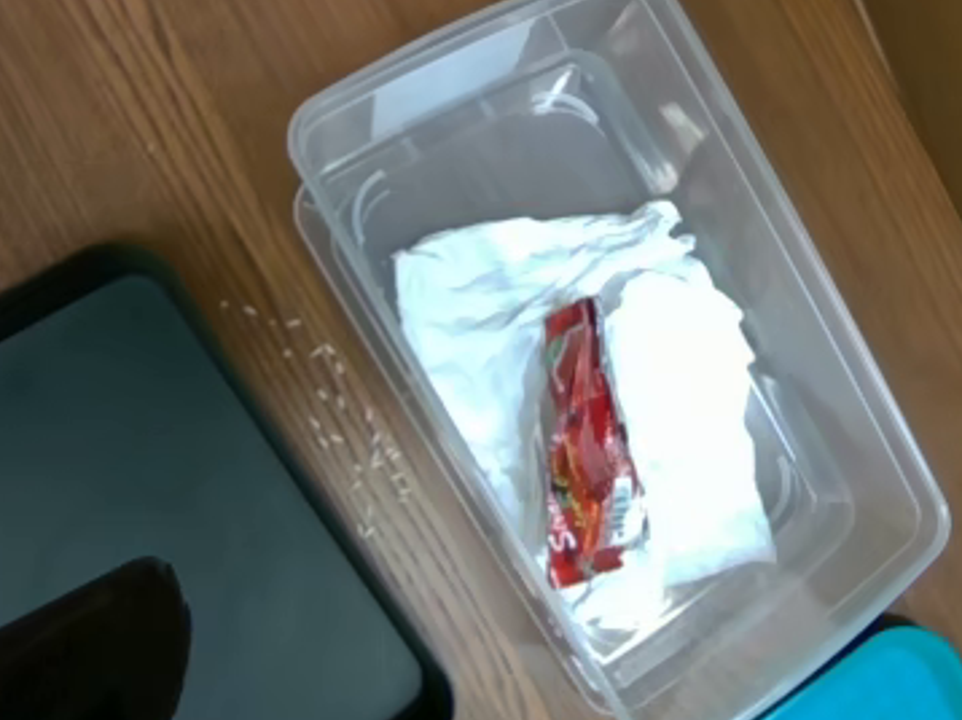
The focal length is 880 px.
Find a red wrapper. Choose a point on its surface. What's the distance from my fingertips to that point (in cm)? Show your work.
Where the fingertips would meet: at (599, 609), depth ≈ 9.5 cm
Red wrapper: at (595, 501), depth ≈ 40.9 cm
Ahead = object depth - fingertip depth = 40.9 - 9.5 = 31.4 cm
Right of the fingertips ≈ -0.5 cm
Down from the fingertips ≈ 6.0 cm
Total distance = √(ahead² + right² + down²) = √(31.4² + (-0.5)² + 6.0²) = 32.0 cm
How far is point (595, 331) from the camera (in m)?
0.423
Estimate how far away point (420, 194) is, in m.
0.450
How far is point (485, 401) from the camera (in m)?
0.434
